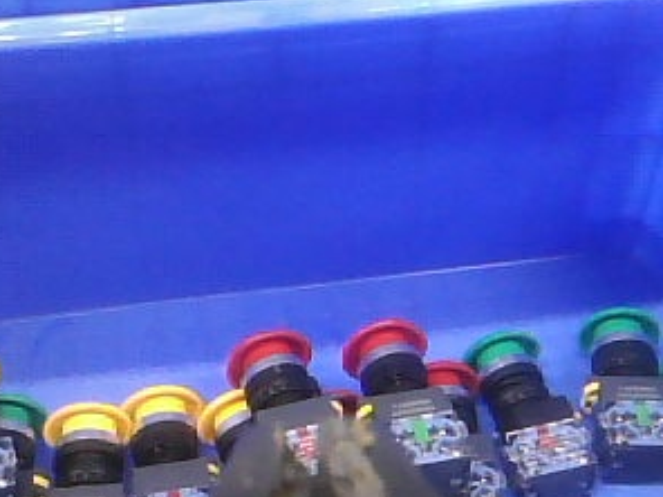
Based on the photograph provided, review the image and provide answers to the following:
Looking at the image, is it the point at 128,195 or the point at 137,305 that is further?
the point at 137,305

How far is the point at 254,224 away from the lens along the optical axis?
1.778ft

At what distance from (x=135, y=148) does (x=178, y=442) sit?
5.29 inches

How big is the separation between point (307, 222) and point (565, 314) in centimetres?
14.1

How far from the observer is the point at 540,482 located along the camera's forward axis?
46.3cm

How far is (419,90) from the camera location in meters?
0.509

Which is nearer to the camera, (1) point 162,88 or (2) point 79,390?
(1) point 162,88

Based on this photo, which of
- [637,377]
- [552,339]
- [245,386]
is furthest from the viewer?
[552,339]

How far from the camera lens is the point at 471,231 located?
0.574m

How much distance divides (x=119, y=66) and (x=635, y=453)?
0.276 m

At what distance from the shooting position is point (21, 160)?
1.614 ft

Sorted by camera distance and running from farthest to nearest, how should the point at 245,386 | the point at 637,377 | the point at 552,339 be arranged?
the point at 552,339 → the point at 637,377 → the point at 245,386

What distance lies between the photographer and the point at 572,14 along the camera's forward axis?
1.636 feet

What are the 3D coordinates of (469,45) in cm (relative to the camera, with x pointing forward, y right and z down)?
(49.9, 6.2, -9.2)

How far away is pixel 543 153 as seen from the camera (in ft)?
1.799

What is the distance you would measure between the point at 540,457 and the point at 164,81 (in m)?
0.229

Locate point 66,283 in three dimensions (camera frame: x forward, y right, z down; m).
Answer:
(0.543, -0.132, 0.017)

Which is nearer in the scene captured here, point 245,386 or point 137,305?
point 245,386

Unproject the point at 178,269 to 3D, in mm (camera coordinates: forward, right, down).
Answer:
(552, -77, 11)

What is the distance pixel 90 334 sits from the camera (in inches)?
21.48

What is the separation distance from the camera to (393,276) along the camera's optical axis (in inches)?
22.94

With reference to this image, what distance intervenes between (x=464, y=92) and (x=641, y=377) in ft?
0.499

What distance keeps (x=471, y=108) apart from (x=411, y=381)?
140mm
